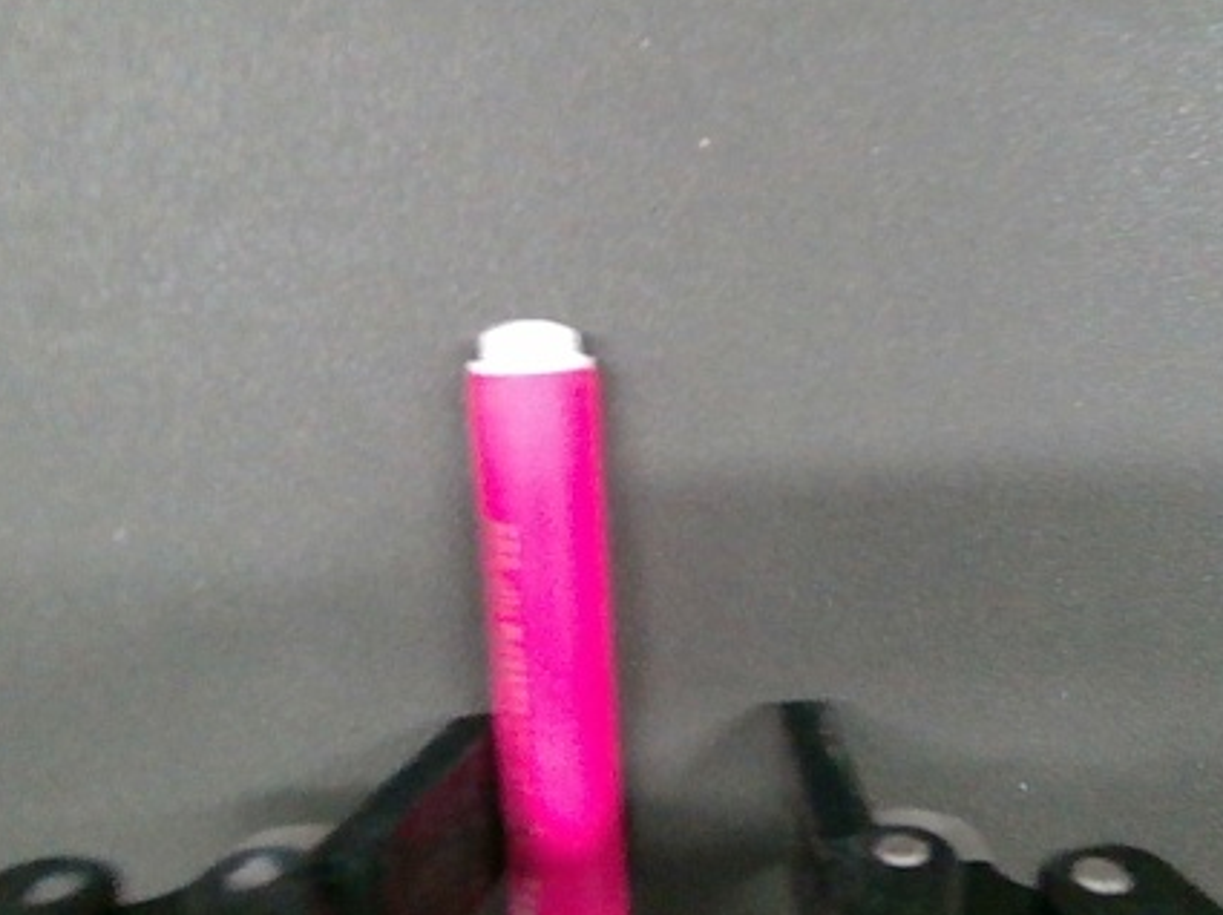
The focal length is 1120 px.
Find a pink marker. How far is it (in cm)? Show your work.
Position in the image: (536, 392)
Endpoints: (492, 698), (616, 691)
Size in pixels = sqrt((616 - 492)^2 + (698 - 691)^2) = 124 px
Actual size: about 1.6 cm
Distance from the camera = focal length * actual size / size in pixels = 1120 * 1.6 / 124 = 14.5 cm
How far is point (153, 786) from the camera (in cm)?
15.1
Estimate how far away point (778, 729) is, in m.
0.157
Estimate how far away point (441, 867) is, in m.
0.139
